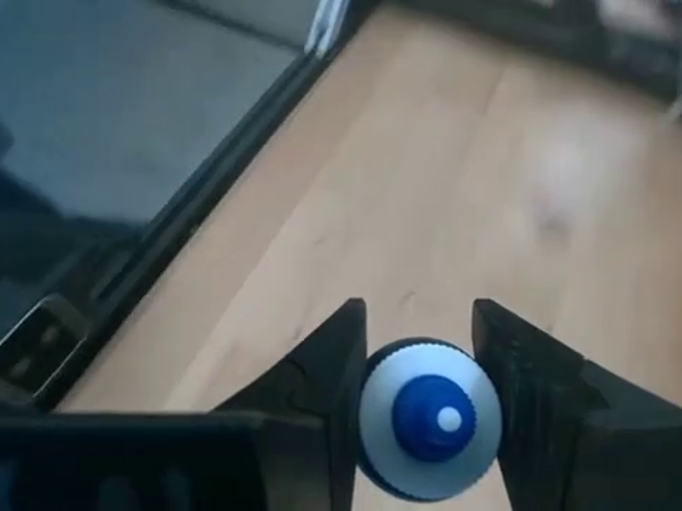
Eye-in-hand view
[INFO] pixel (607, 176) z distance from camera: 13.6in
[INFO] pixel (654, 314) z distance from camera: 11.2in
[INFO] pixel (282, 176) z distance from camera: 12.9in
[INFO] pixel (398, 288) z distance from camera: 11.3in
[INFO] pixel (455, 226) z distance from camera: 12.3in
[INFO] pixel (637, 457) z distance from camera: 1.7in
